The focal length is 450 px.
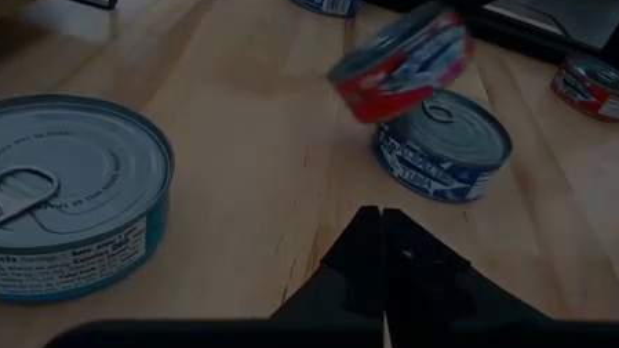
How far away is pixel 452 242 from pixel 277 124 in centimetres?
12.8

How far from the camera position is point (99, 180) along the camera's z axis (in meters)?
0.178

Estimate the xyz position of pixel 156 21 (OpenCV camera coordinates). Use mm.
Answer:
(-118, -118, 351)

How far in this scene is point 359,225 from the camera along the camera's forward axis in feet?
0.307

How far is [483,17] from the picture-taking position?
52.6 centimetres

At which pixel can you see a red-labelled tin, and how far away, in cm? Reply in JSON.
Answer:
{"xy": [401, 60], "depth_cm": 22.7}

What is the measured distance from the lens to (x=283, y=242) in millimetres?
215

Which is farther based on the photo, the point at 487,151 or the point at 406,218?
the point at 487,151

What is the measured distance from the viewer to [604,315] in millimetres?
227

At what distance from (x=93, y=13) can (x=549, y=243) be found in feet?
1.157

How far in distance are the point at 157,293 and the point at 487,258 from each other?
166 mm

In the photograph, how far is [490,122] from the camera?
292 mm

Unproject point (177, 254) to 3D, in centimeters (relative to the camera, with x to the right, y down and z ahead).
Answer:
(-5.6, 3.4, 19.7)

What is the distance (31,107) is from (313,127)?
15.4cm

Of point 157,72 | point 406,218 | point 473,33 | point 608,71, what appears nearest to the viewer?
point 406,218

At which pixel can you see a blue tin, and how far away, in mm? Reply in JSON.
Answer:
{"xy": [445, 149], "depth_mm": 252}

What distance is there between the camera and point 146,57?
308 millimetres

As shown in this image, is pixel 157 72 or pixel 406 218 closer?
pixel 406 218

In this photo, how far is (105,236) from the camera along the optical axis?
0.158 meters
